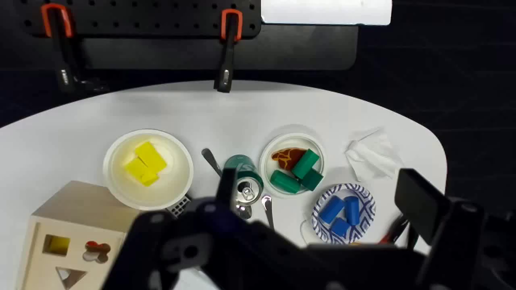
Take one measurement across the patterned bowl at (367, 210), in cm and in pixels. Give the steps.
Actual size ≈ 15.9 cm
Edge pixels: (311, 213), (375, 213)
Size in the image = 375 - 311 = 64 px
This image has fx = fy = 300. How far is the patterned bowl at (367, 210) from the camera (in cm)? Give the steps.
Depth = focal length * actual size / size in the image = 300 * 15.9 / 64 = 74.5 cm
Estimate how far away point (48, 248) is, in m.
0.49
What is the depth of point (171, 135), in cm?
55.4
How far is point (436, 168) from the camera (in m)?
0.74
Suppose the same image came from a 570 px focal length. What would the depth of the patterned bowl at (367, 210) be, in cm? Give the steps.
Depth = focal length * actual size / size in the image = 570 * 15.9 / 64 = 141.6 cm
